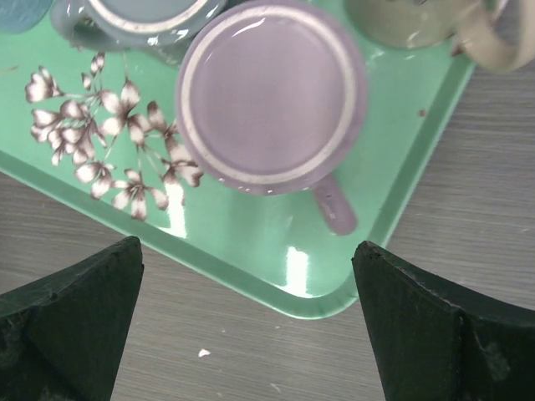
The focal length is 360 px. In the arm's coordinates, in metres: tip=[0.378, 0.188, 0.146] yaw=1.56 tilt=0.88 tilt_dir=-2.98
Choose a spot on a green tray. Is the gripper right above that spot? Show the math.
Green tray: pixel (257, 241)
Where the gripper would land: (284, 225)
Error right in the picture ≈ -0.023 m
Error up in the picture ≈ -0.013 m
Picture right, in the arm's axes = (cos(yaw), sin(yaw)) = (cos(1.56), sin(1.56)) = (0.011, 1.000)
Picture up, in the arm's axes = (-sin(yaw), cos(yaw)) = (-1.000, 0.011)
Move = error right × picture right + error up × picture up = -0.023 × (0.011, 1.000) + (-0.013) × (-1.000, 0.011) = (0.013, -0.023) m
Target = tip + move = (0.378, 0.188) + (0.013, -0.023) = (0.391, 0.165) m
Length of the move = √(0.013² + (-0.023)²) = 0.026 m
Lined up (within 0.02 m)? 0.026 ≥ 0.02, so no
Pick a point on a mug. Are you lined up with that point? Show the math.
Mug: pixel (410, 24)
Where the gripper would land: (284, 225)
Error right in the picture ≈ 0.082 m
Error up in the picture ≈ 0.125 m
Picture right, in the arm's axes = (cos(yaw), sin(yaw)) = (cos(1.56), sin(1.56)) = (0.011, 1.000)
Picture up, in the arm's axes = (-sin(yaw), cos(yaw)) = (-1.000, 0.011)
Move = error right × picture right + error up × picture up = 0.082 × (0.011, 1.000) + 0.125 × (-1.000, 0.011) = (-0.124, 0.083) m
Target = tip + move = (0.378, 0.188) + (-0.124, 0.083) = (0.254, 0.271) m
Length of the move = √((-0.124)² + 0.083²) = 0.149 m
Lined up (within 0.02 m)? 0.149 ≥ 0.02, so no
